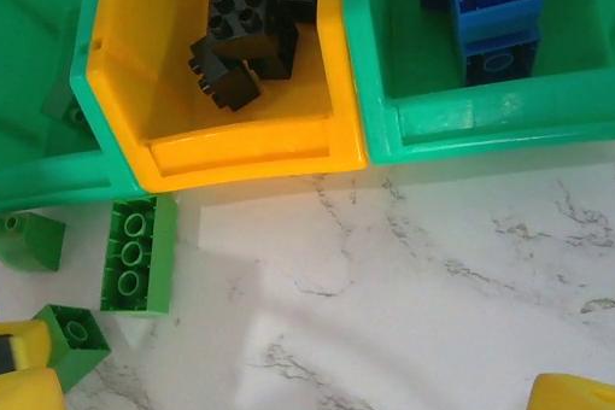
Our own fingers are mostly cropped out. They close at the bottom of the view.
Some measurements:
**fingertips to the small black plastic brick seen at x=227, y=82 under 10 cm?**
no

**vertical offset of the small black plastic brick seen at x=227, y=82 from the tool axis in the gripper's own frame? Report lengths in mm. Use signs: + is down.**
-30

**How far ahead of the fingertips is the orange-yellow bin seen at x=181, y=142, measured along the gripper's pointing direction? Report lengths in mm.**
154

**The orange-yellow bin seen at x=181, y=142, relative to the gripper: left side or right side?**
left

